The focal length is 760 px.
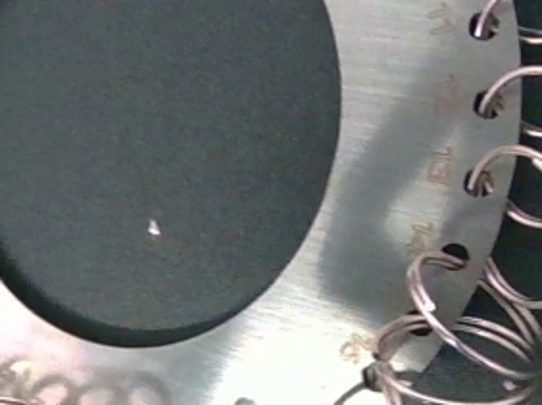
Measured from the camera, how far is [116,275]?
14.1 cm

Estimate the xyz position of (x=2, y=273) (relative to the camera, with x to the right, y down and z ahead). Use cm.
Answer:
(-5.5, 1.5, 15.2)

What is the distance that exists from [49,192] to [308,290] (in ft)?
0.189

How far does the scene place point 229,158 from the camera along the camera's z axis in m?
0.131

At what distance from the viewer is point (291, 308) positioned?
4.88 inches

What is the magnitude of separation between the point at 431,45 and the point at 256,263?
0.150 feet

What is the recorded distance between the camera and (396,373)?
116 millimetres

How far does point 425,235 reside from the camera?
116 millimetres

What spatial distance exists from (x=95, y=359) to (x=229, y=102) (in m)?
0.054

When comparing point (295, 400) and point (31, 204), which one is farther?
point (31, 204)

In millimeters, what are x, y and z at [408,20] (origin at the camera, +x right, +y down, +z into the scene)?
(21, -28, 116)

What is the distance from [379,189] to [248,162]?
2.4 cm

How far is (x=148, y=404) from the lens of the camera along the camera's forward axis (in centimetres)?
13.5

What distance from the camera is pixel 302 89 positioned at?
0.125m

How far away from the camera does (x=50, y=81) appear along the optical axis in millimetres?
147

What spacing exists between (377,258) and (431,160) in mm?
17

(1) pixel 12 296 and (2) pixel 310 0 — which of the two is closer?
(2) pixel 310 0

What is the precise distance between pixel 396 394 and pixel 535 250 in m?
0.030

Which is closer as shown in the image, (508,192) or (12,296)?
(508,192)

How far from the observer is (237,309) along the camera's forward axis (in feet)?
0.428

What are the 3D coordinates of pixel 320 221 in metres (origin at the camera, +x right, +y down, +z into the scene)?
(0.008, 0.003, 0.122)
